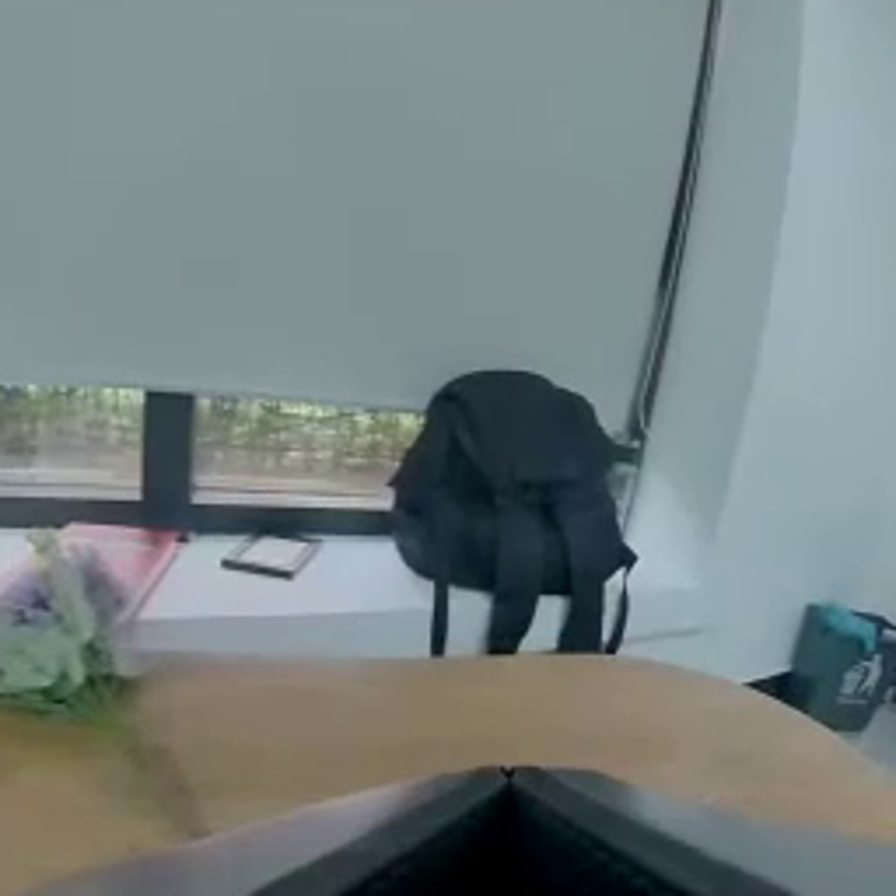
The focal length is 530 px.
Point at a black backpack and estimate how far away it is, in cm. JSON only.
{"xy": [512, 505], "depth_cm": 77.9}
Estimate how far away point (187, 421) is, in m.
0.702
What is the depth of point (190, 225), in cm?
60.9
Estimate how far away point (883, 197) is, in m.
0.968
